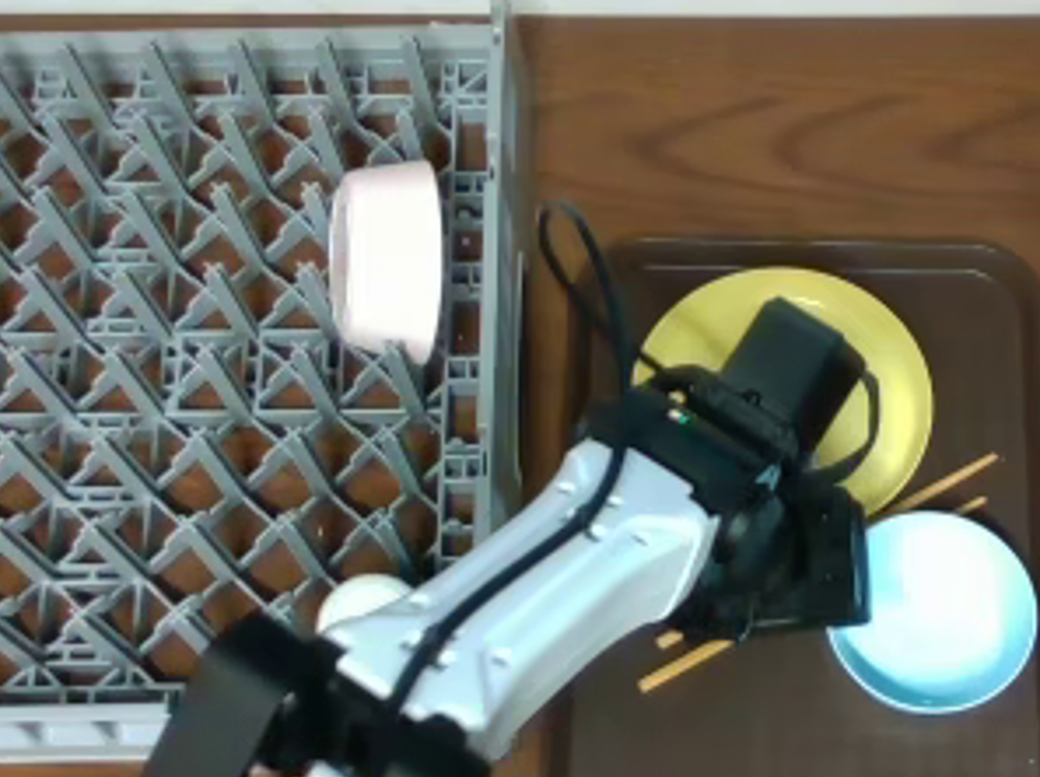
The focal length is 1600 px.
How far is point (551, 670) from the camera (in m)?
0.548
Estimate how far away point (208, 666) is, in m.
0.475
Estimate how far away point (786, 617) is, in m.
0.797
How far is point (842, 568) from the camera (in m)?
0.792
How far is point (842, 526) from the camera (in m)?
0.798
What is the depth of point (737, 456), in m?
0.641
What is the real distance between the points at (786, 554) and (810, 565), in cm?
3.6
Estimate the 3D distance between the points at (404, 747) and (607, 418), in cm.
20.8
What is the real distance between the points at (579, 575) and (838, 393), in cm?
21.2
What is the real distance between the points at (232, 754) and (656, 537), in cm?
18.2
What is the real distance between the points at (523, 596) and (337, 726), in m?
0.077
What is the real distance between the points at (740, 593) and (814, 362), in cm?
12.6
